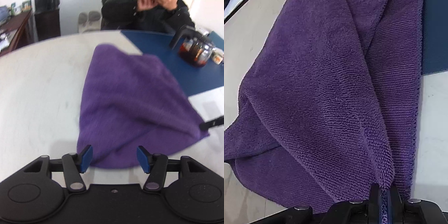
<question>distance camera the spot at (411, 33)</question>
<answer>19.0 centimeters from the camera.</answer>
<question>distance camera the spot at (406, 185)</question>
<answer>14.9 centimeters from the camera.</answer>
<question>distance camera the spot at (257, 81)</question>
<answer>30.9 centimeters from the camera.</answer>
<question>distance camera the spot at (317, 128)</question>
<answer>21.2 centimeters from the camera.</answer>
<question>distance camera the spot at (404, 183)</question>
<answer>15.1 centimeters from the camera.</answer>
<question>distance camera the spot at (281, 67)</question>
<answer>29.1 centimeters from the camera.</answer>
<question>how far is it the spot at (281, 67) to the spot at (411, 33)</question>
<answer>Around 16.1 centimeters, point to point.</answer>
